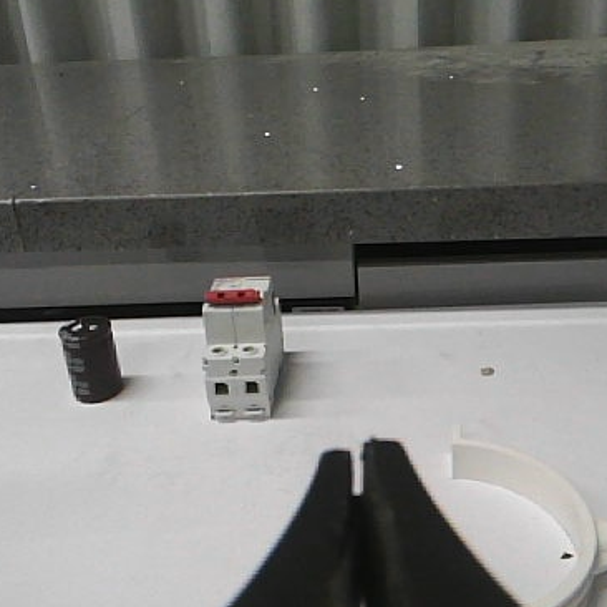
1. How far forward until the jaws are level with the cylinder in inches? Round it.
14 in.
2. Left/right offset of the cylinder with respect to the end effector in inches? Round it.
6 in to the left.
